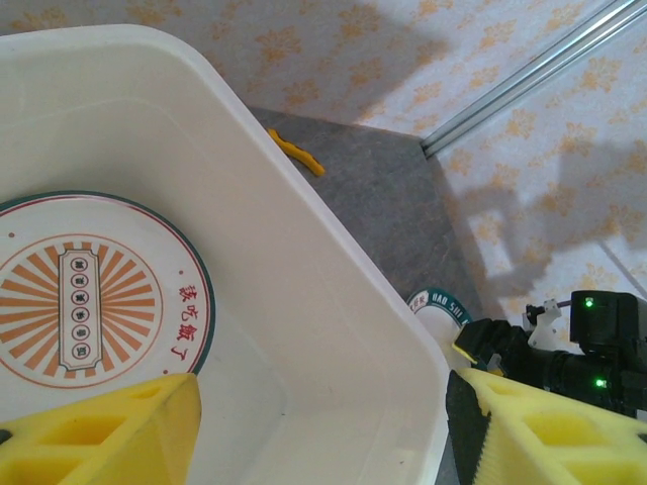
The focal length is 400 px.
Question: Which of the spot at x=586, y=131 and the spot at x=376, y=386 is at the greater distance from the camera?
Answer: The spot at x=586, y=131.

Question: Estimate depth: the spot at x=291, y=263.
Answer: About 0.309 m.

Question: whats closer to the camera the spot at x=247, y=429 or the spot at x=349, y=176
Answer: The spot at x=247, y=429.

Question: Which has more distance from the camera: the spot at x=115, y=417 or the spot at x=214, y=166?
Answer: The spot at x=214, y=166.

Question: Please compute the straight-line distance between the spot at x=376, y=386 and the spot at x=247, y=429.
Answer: About 0.134 m.

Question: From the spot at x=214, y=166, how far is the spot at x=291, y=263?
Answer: About 0.093 m.

